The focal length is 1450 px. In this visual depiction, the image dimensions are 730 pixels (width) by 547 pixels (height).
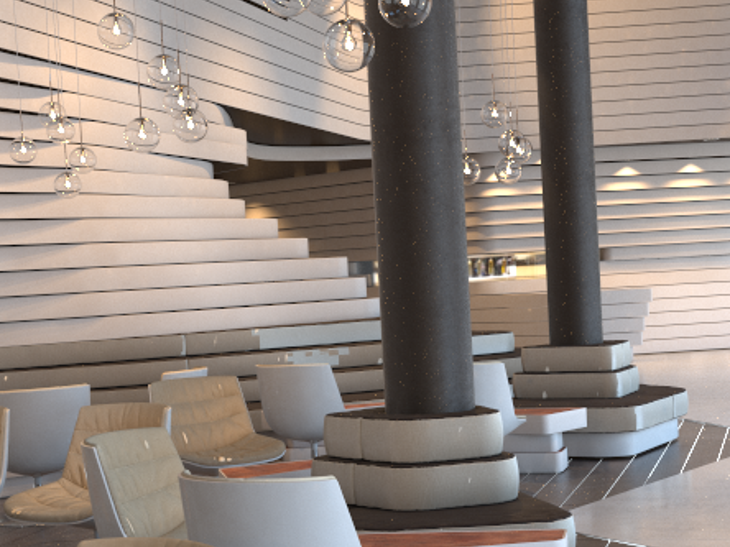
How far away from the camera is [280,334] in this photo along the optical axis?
11.2m

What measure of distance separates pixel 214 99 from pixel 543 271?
7.54 metres

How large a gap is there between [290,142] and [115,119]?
20.8 ft

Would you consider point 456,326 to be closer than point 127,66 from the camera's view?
Yes

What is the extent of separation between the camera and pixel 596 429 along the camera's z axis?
9.33 metres

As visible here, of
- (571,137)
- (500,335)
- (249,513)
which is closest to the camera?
(249,513)

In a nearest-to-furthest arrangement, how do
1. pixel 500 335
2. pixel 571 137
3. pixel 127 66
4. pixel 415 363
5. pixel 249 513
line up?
pixel 249 513, pixel 415 363, pixel 571 137, pixel 127 66, pixel 500 335

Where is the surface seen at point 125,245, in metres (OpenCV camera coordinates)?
(-1.79, -0.21, 10.81)

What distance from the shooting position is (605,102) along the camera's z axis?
17996 millimetres

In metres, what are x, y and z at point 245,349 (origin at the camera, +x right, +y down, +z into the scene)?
(-0.92, 0.58, 11.10)

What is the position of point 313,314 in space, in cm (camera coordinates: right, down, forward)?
(-42, 34, 1173)

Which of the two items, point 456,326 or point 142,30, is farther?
point 142,30

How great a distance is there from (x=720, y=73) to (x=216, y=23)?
292 inches

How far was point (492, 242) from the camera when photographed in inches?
741

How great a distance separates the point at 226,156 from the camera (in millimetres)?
12939

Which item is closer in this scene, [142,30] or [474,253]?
[142,30]

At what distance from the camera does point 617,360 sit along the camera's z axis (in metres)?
9.93

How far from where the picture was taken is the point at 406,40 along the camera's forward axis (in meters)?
5.87

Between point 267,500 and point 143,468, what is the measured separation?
1615 mm

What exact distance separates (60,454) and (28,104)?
300cm

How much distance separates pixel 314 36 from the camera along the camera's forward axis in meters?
15.9

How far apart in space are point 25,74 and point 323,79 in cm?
656

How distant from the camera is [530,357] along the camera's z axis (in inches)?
398
